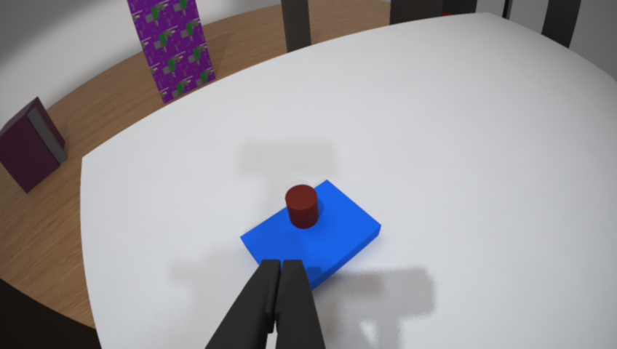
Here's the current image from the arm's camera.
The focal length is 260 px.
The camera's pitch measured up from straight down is 43°.
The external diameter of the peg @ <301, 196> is 0.7 inches.
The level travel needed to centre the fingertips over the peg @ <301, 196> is 2.0 inches.
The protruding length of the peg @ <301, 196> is 0.8 inches.
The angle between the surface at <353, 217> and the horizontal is 0°.
